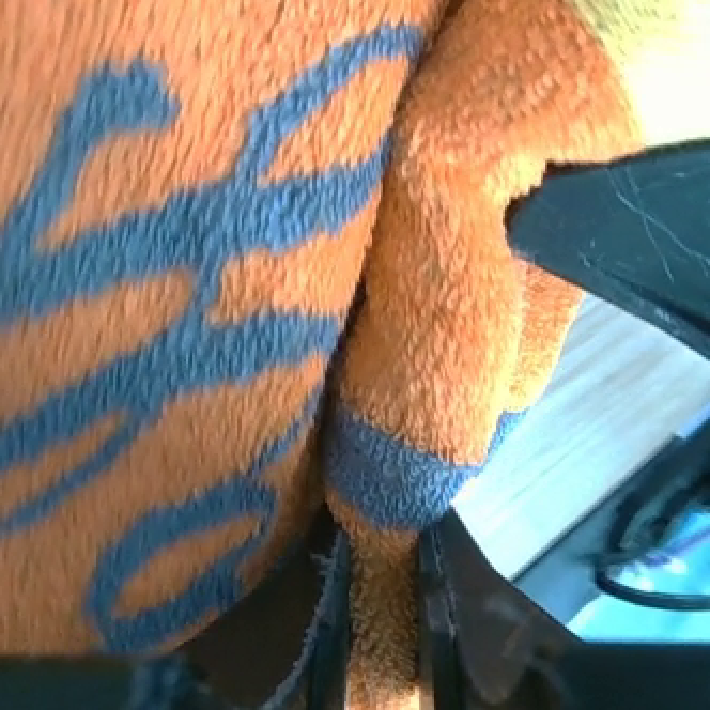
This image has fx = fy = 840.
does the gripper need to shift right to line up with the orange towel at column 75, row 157 No.
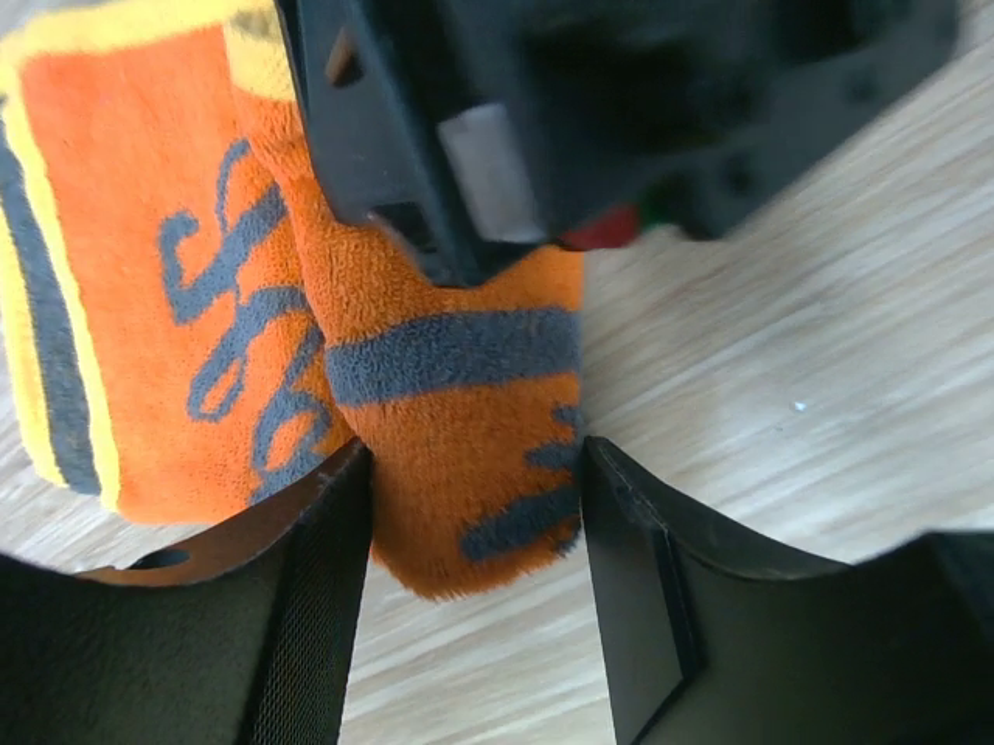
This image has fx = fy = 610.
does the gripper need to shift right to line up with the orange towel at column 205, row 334 No.
